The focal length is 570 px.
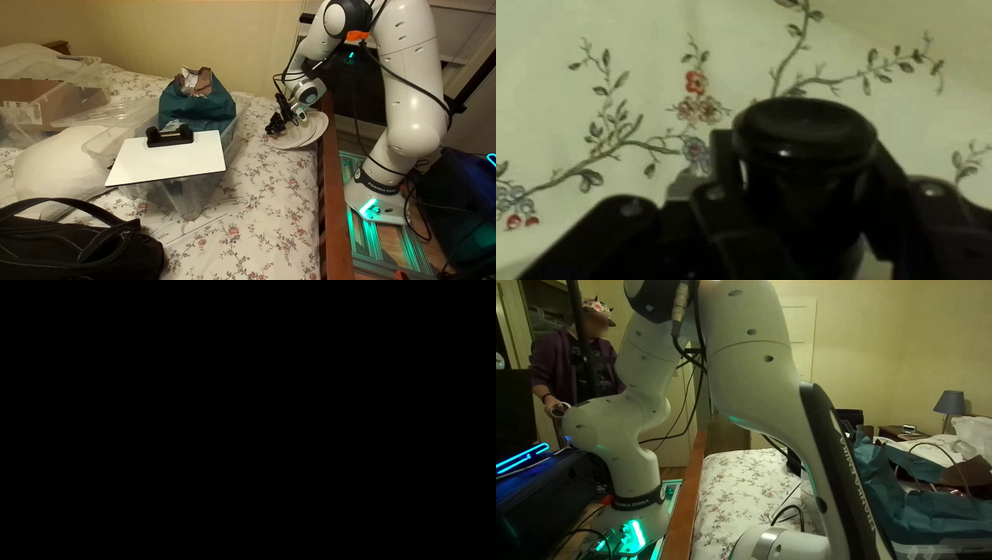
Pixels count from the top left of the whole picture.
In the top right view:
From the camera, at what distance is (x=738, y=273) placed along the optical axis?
95mm

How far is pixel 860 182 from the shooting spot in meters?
0.145

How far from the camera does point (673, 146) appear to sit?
20.9 centimetres

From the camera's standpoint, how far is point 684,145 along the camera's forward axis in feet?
0.688

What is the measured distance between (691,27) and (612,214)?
0.126 metres

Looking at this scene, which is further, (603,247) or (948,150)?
(948,150)

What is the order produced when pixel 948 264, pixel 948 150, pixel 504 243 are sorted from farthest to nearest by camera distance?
1. pixel 948 150
2. pixel 504 243
3. pixel 948 264

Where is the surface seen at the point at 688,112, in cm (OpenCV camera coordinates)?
(-2.1, -1.0, 21.4)

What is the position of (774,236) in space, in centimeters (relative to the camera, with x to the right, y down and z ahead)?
(0.5, 1.7, 10.6)

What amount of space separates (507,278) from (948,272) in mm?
145

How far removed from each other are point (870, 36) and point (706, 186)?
0.127m

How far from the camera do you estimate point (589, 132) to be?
0.679 feet

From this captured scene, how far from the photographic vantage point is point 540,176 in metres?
0.199

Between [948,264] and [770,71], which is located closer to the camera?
[948,264]

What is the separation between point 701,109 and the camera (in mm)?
214

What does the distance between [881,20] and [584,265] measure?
17.2 cm

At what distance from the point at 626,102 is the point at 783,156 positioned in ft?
0.310

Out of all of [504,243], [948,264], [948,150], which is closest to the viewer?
[948,264]

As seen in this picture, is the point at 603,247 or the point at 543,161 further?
the point at 543,161

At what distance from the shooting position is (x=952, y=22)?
235mm

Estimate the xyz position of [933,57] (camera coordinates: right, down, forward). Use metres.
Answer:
(0.074, -0.033, 0.230)

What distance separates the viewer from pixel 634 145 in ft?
0.682

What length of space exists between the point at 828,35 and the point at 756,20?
0.029 m
